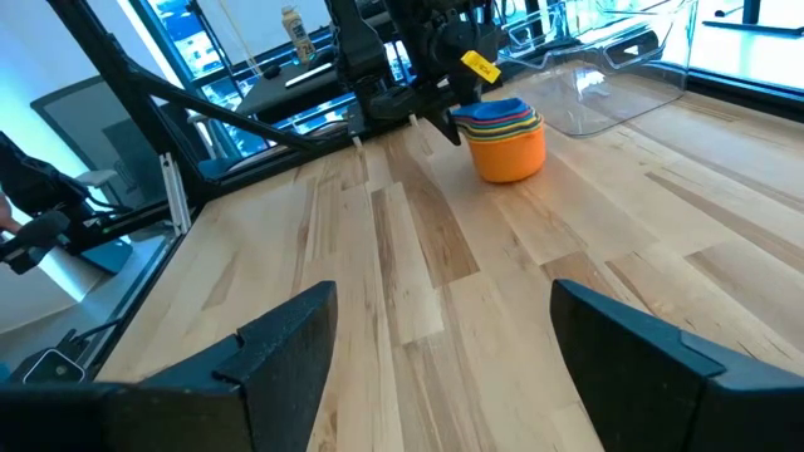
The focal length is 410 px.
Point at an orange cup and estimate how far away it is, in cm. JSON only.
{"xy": [509, 158], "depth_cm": 42.8}
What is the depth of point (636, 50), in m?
0.455
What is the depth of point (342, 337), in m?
0.344
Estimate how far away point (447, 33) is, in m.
0.407
